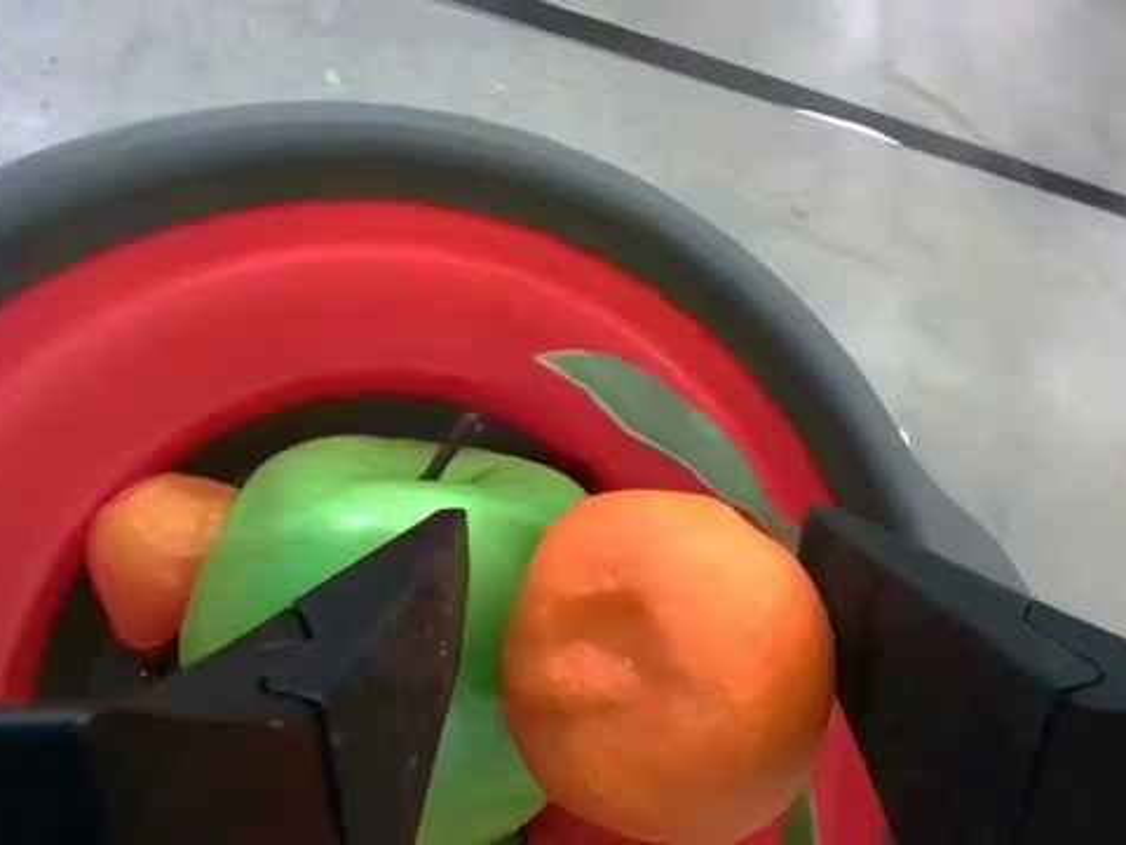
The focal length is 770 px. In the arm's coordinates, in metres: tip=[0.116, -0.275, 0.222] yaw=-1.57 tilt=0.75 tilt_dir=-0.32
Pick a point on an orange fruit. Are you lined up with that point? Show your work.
Orange fruit: pixel (669, 641)
Where the gripper would land if it went straight down: (655, 548)
Offset right in the picture ≈ -0.005 m
Offset up in the picture ≈ -0.013 m
Picture right, in the arm's axes = (cos(yaw), sin(yaw)) = (cos(-1.57), sin(-1.57)) = (0.001, -1.000)
Picture up, in the arm's axes = (-sin(yaw), cos(yaw)) = (1.000, 0.001)
Move = offset right * picture right + offset up * picture up = -0.005 * (0.001, -1.000) + (-0.013) * (1.000, 0.001) = (-0.013, 0.005) m
Target = tip + move = (0.116, -0.275) + (-0.013, 0.005) = (0.103, -0.270) m
Distance to move = sqrt((-0.013)^2 + 0.005^2) = 0.014 m
Lined up (within 0.02 m)? 0.014 < 0.02, so yes
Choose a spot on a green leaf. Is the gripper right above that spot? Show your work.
Green leaf: pixel (648, 409)
Where the gripper would land if it went straight down: (655, 548)
Offset right in the picture ≈ 0.017 m
Offset up in the picture ≈ 0.039 m
Picture right, in the arm's axes = (cos(yaw), sin(yaw)) = (cos(-1.57), sin(-1.57)) = (0.001, -1.000)
Picture up, in the arm's axes = (-sin(yaw), cos(yaw)) = (1.000, 0.001)
Move = offset right * picture right + offset up * picture up = 0.017 * (0.001, -1.000) + 0.039 * (1.000, 0.001) = (0.039, -0.017) m
Target = tip + move = (0.116, -0.275) + (0.039, -0.017) = (0.155, -0.292) m
Distance to move = sqrt(0.039^2 + (-0.017)^2) = 0.043 m
Lined up (within 0.02 m)? 0.043 >= 0.02, so no
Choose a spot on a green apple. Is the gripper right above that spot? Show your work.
Green apple: pixel (336, 494)
Where the gripper would land if it went straight down: (655, 548)
Offset right in the picture ≈ -0.045 m
Offset up in the picture ≈ 0.011 m
Picture right, in the arm's axes = (cos(yaw), sin(yaw)) = (cos(-1.57), sin(-1.57)) = (0.001, -1.000)
Picture up, in the arm's axes = (-sin(yaw), cos(yaw)) = (1.000, 0.001)
Move = offset right * picture right + offset up * picture up = -0.045 * (0.001, -1.000) + 0.011 * (1.000, 0.001) = (0.011, 0.045) m
Target = tip + move = (0.116, -0.275) + (0.011, 0.045) = (0.127, -0.230) m
Distance to move = sqrt(0.011^2 + 0.045^2) = 0.046 m
Lined up (within 0.02 m)? 0.046 >= 0.02, so no
